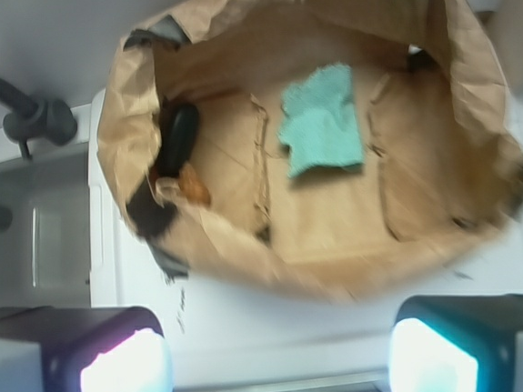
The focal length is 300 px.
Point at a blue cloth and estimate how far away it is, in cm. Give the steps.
Location: (322, 119)
Endpoints: (281, 125), (355, 115)
Size in pixels = √((355 - 281)² + (125 - 115)²) = 75 px
Physical size ≈ 6.8 cm
Depth = focal length · physical size / size in pixels = 300 · 6.8 / 75 = 27.2 cm
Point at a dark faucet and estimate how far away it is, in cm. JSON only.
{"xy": [30, 117], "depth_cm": 26.9}
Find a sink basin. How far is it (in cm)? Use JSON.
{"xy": [43, 236], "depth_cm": 29.6}
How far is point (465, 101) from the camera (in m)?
0.175
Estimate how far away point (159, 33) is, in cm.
18.6
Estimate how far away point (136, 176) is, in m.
0.162
